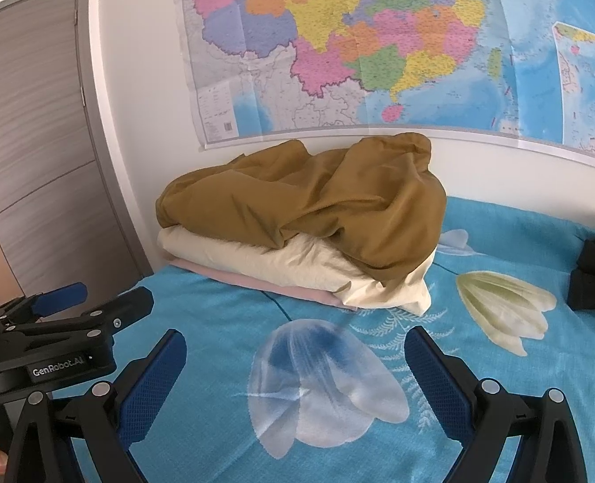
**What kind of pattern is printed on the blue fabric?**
Large pale flowers

**Please determine how far apart point (151, 49) and the blue bed sheet at (214, 323) are. (in millimeters)**
809

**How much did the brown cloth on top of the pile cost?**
The photo doesn't show its price, so I can't tell.

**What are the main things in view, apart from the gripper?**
Pile of folded cloth, bed sheet, wall map, door

**So how far is the loosely laid brown garment at (316, 204) from the large map at (382, 49), in millimeters?**
285

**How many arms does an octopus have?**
An octopus has eight arms.

